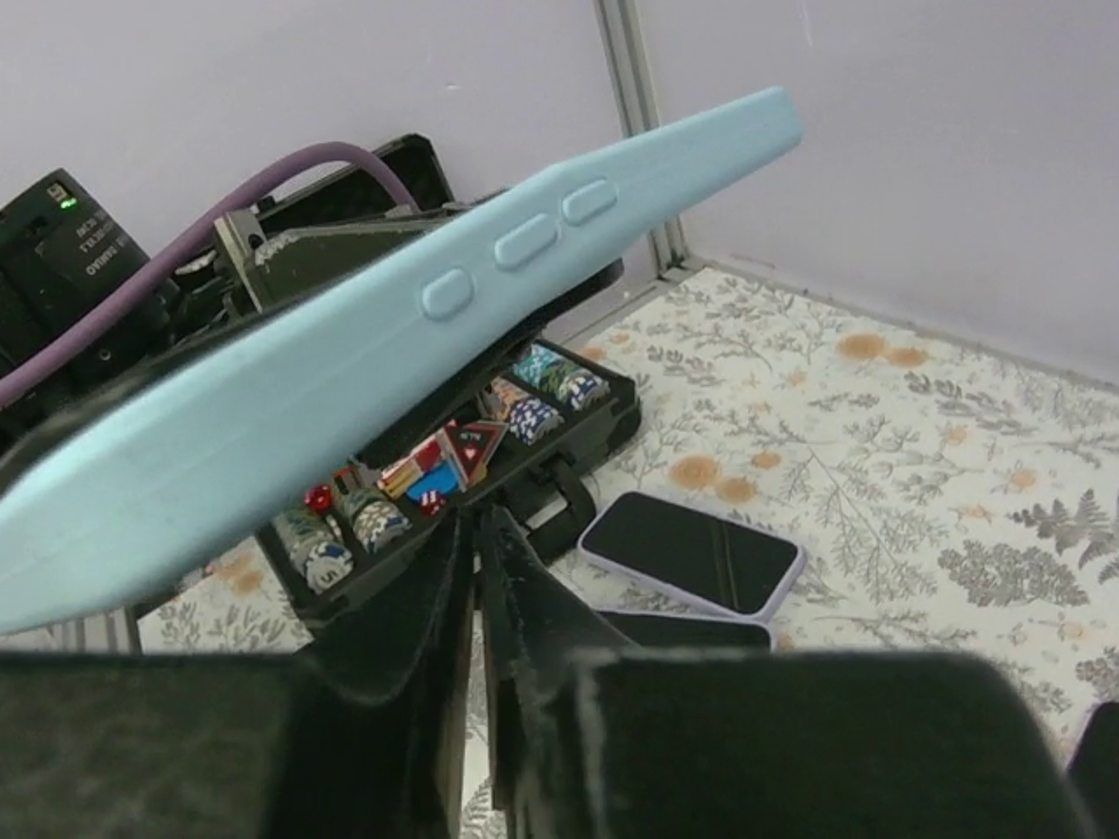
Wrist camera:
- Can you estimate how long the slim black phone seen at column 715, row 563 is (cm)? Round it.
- 15 cm
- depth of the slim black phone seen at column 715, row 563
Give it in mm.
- 519 mm
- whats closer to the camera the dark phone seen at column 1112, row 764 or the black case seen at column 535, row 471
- The dark phone
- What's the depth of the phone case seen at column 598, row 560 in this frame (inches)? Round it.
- 22 in
